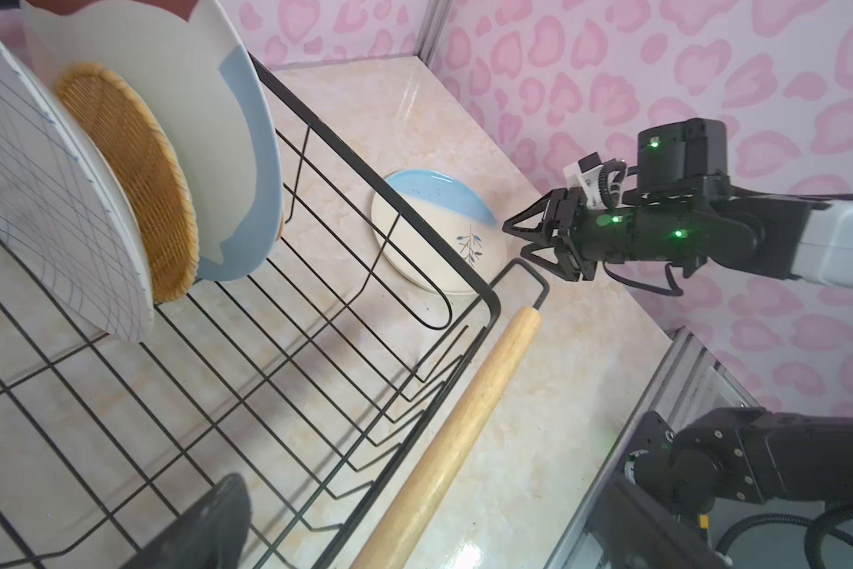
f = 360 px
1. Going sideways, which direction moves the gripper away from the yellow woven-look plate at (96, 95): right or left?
right
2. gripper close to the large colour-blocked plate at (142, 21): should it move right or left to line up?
left
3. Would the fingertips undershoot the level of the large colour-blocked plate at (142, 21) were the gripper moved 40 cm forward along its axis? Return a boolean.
false
